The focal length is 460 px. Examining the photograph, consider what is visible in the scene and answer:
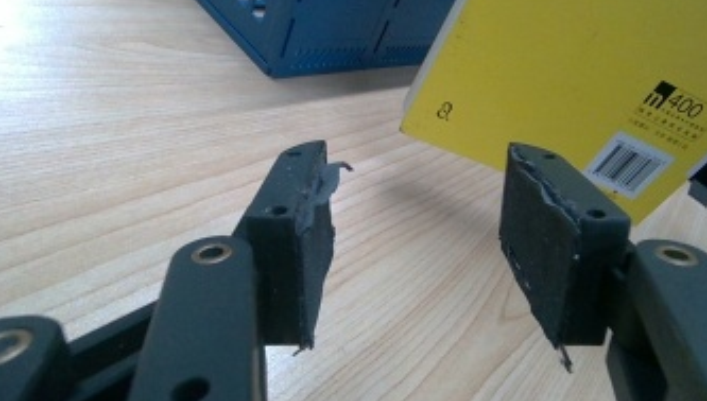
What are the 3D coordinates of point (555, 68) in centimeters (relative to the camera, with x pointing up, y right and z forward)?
(5.9, 9.1, 20.0)

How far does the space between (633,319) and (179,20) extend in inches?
11.72

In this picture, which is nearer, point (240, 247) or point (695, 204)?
point (240, 247)

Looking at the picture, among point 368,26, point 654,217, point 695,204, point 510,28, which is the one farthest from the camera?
point 695,204

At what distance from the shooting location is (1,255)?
15.3 cm

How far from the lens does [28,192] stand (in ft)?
0.56

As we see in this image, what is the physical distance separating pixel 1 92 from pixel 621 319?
0.24 metres

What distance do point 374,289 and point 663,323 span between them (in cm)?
14.3

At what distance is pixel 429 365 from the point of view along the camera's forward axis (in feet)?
0.59

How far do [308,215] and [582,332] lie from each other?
56 millimetres

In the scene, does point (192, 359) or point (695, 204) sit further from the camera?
point (695, 204)

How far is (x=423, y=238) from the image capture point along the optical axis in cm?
23.1

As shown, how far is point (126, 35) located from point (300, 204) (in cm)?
22.8

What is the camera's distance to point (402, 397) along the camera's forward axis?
0.17 metres

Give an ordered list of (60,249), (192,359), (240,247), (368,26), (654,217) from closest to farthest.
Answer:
(192,359) → (240,247) → (60,249) → (368,26) → (654,217)

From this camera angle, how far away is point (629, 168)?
221 mm

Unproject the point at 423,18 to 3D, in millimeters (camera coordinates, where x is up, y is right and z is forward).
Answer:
(136, 52, 335)

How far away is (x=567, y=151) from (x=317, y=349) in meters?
0.15

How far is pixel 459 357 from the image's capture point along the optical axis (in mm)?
187

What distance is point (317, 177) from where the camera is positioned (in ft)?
0.32

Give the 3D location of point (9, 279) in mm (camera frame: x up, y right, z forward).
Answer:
(-24, -105, 149)

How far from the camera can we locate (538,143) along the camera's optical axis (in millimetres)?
221

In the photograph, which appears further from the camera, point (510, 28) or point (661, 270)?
point (510, 28)
